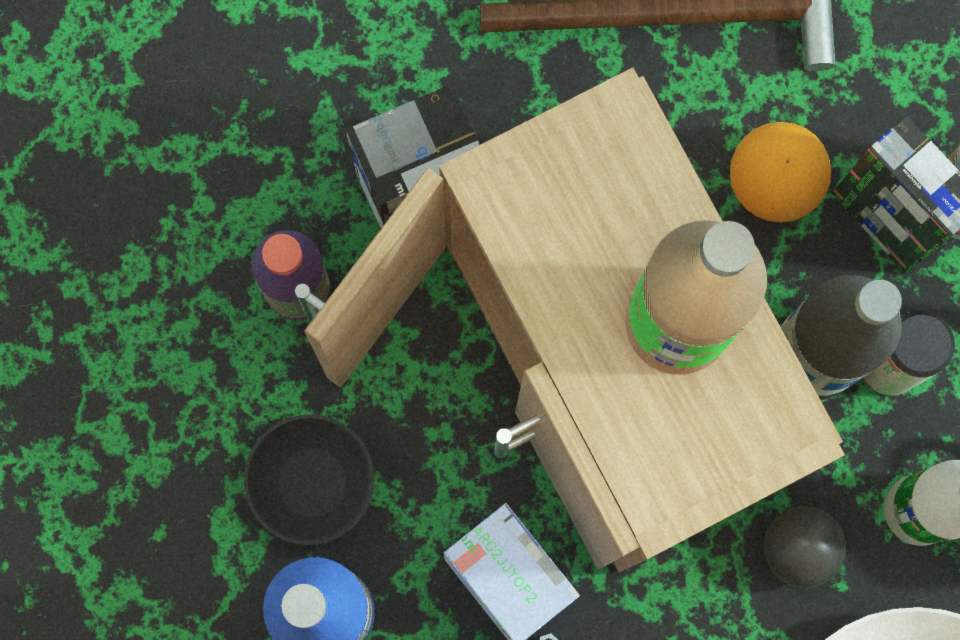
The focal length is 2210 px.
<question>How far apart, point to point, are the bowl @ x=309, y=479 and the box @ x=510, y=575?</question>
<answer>24 cm.</answer>
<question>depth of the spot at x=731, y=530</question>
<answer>184 cm.</answer>
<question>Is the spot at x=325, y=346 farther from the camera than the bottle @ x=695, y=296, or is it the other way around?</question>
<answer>The spot at x=325, y=346.</answer>
